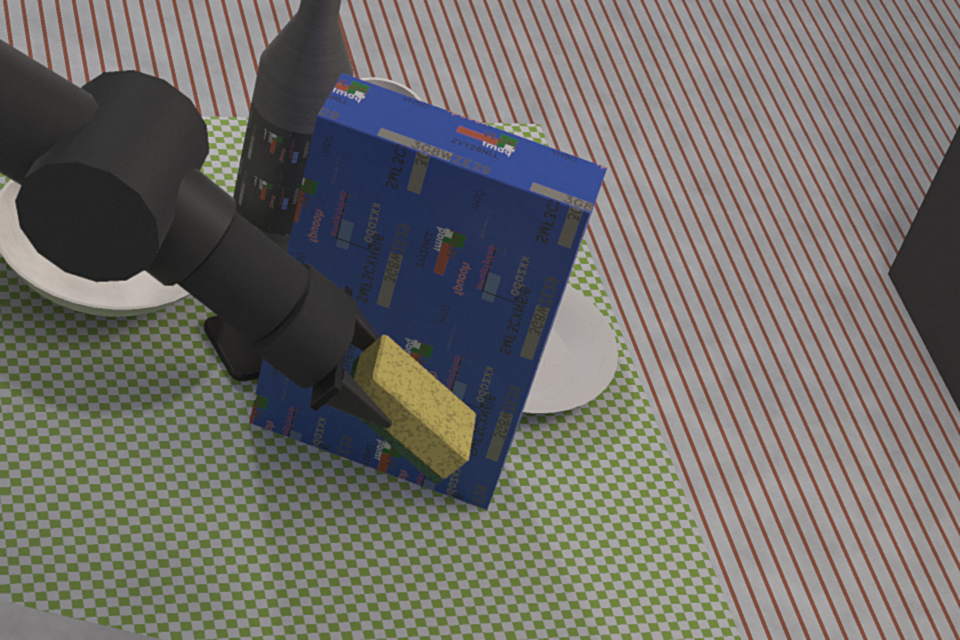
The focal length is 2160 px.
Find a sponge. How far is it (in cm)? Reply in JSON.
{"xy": [415, 410], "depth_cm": 142.6}
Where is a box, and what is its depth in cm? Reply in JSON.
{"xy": [434, 265], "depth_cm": 153.1}
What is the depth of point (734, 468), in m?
2.792
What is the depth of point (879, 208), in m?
3.265
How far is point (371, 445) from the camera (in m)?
1.663
